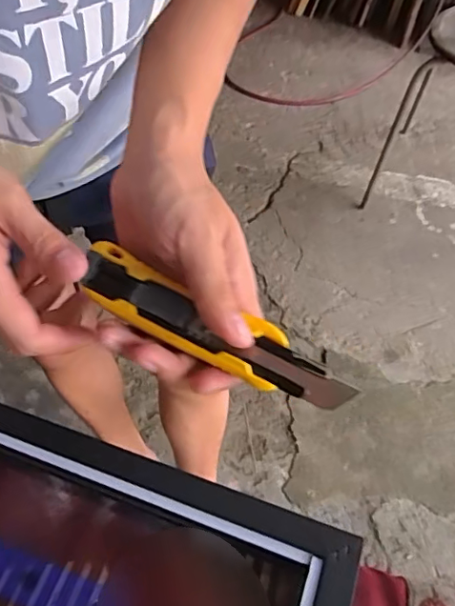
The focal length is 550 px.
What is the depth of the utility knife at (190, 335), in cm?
28.9
